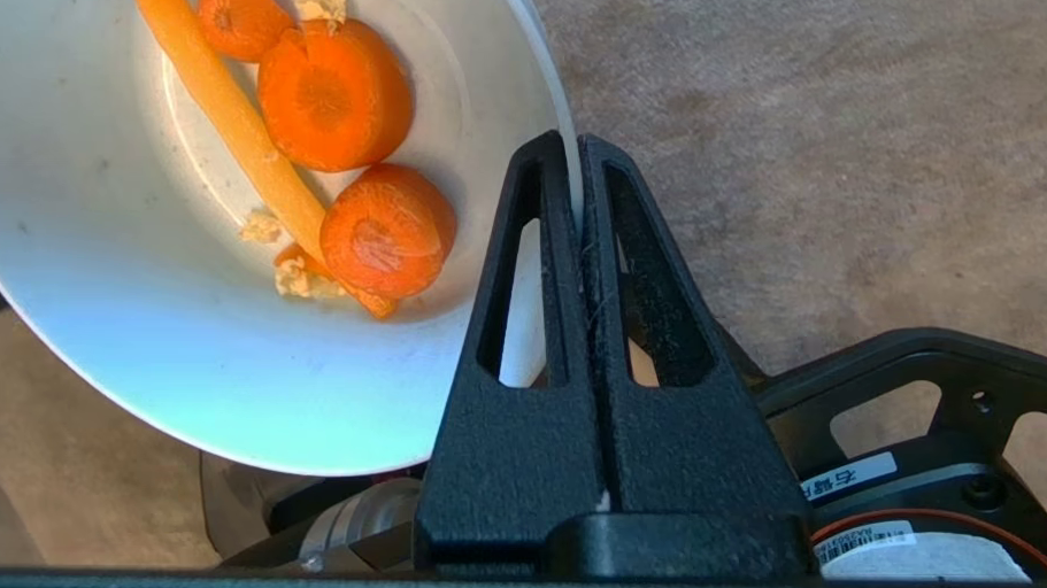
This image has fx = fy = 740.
Input: What would you say the width of the scraps is?
Output: around 2.9 cm
Input: Looking at this photo, what's the depth of the scraps?
Output: around 14.4 cm
Input: Distance of the dish from the lens?
Output: around 14.8 cm
